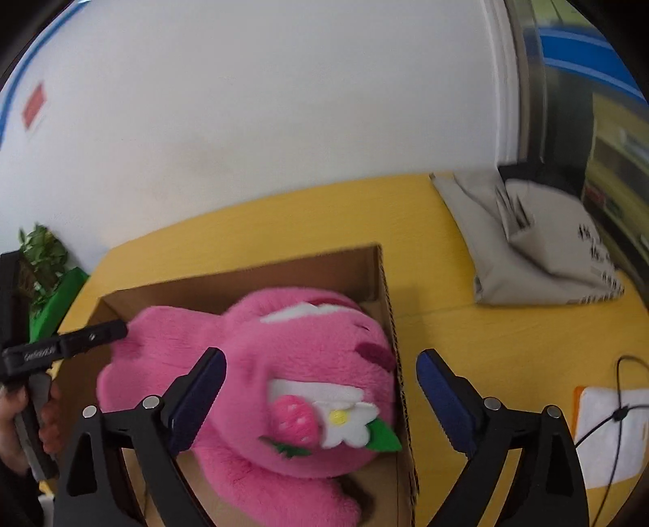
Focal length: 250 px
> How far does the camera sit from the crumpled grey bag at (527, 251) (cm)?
22.3 cm
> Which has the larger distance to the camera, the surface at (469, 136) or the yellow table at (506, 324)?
the surface at (469, 136)
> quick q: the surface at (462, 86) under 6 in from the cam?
no
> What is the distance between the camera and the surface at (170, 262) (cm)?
48.3 cm
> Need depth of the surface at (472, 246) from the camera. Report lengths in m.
0.278 m
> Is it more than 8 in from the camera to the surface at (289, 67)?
yes
